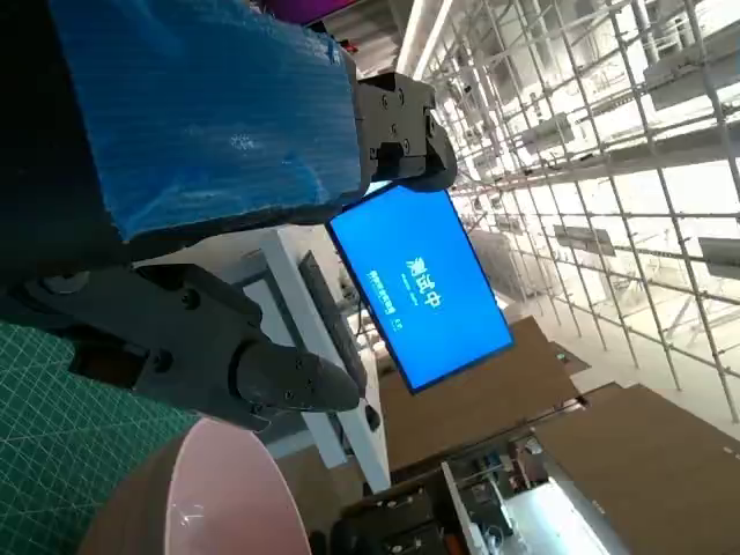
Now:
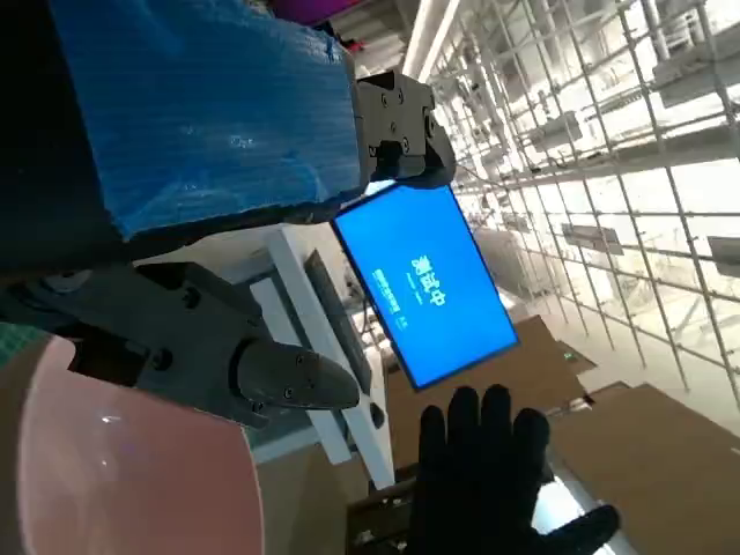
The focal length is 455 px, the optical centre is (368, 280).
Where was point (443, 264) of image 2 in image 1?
[438, 265]
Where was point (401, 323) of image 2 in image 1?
[396, 324]
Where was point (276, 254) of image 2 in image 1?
[270, 256]
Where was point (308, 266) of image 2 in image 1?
[302, 268]
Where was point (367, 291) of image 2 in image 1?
[361, 293]
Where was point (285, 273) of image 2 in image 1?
[279, 275]
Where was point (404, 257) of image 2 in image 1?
[399, 258]
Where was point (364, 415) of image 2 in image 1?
[360, 418]
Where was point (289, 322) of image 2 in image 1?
[284, 323]
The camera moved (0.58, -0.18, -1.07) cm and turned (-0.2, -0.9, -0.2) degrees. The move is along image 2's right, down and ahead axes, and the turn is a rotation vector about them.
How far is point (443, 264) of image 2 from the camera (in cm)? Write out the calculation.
Match in image 1: (438, 265)
Lens distortion: small
Corrected for the turn = (438, 265) rotated by (0.2, 0.9, 0.2) degrees = (445, 264)
Parallax in x = 445 - 443 = 2 px, too small to triangulate
Estimated depth ≈ 122.5 cm
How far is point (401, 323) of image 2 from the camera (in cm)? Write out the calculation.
Match in image 1: (396, 324)
Lens distortion: small
Corrected for the turn = (396, 324) rotated by (0.2, 0.9, 0.2) degrees = (403, 323)
Parallax in x = 403 - 401 = 2 px, too small to triangulate
Estimated depth ≈ 124.1 cm
